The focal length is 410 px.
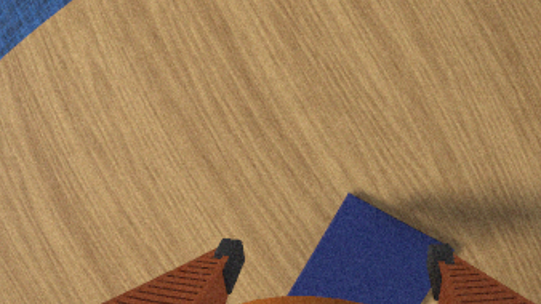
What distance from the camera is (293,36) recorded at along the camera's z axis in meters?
0.194

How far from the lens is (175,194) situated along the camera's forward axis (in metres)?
0.204

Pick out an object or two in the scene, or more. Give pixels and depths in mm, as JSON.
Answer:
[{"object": "tile", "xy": [368, 261], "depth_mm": 195}]

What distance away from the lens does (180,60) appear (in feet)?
0.652

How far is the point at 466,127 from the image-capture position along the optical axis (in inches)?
7.54

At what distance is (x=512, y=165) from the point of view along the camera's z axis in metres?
0.191

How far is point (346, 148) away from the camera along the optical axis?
19.7 centimetres

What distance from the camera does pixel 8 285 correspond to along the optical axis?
0.714ft

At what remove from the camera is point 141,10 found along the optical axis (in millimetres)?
198
